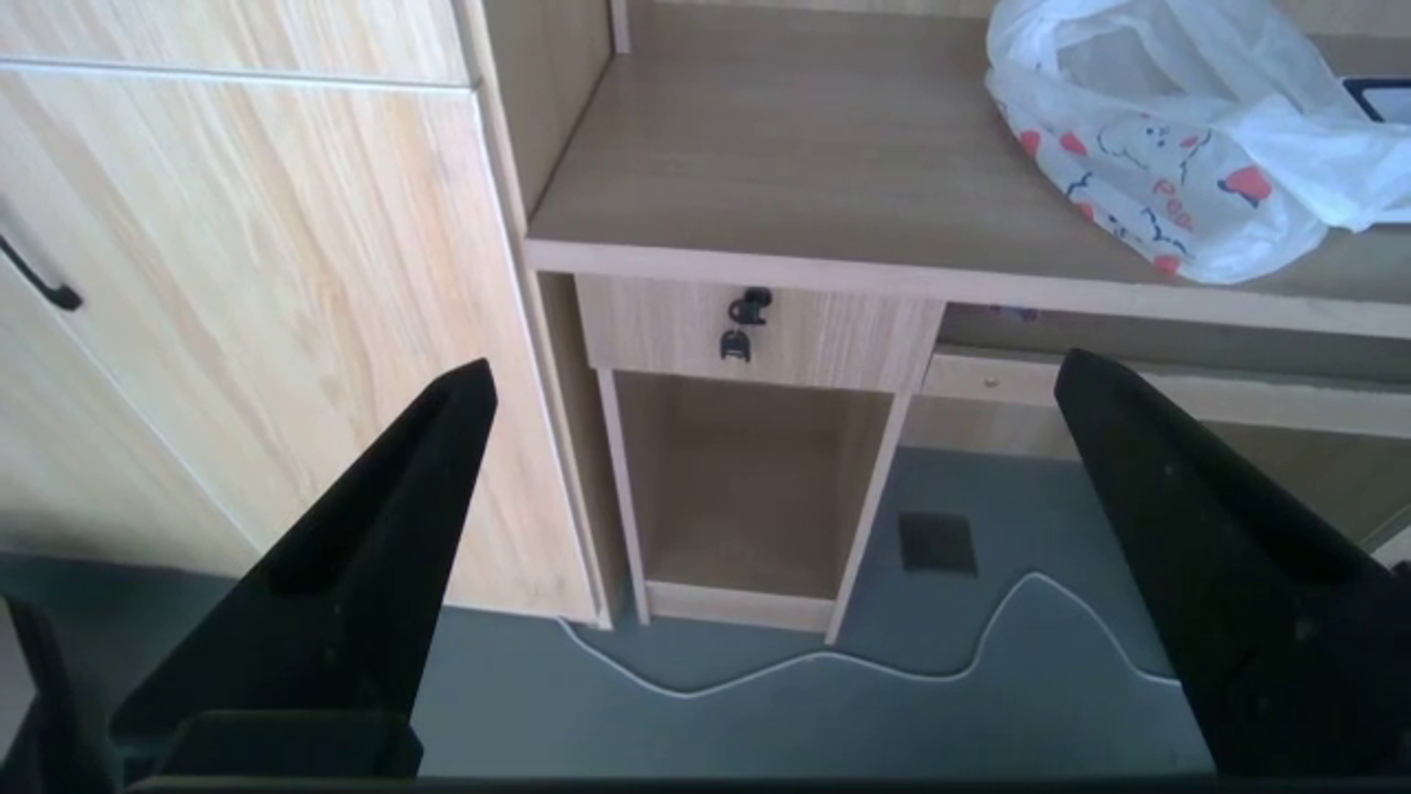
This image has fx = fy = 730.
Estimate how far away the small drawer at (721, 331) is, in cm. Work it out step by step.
Physical span ~ 29.2 cm
Edge pixels: (584, 321), (931, 348)
Span in the image = sqrt((931 - 584)**2 + (348 - 321)**2) = 348 px
Depth = focal length * physical span / span in the image = 730 * 29.2 / 348 = 61.3 cm
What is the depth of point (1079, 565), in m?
1.162
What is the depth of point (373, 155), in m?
0.504
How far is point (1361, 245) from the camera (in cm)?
55.9
